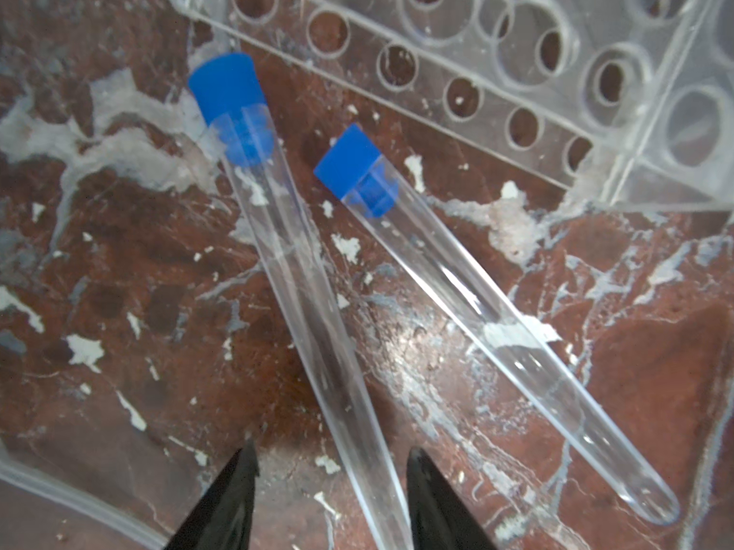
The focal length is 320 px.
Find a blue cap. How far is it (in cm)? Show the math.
Location: (346, 164)
Endpoints: (332, 146), (391, 207)
Apparent size = √((391 − 332)² + (207 − 146)²) = 85 px
Physical size ≈ 2.1 cm
Depth = focal length × physical size / apparent size = 320 × 2.1 / 85 = 7.9 cm
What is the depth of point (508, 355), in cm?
10.6
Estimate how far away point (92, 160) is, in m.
0.087
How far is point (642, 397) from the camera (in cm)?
11.3
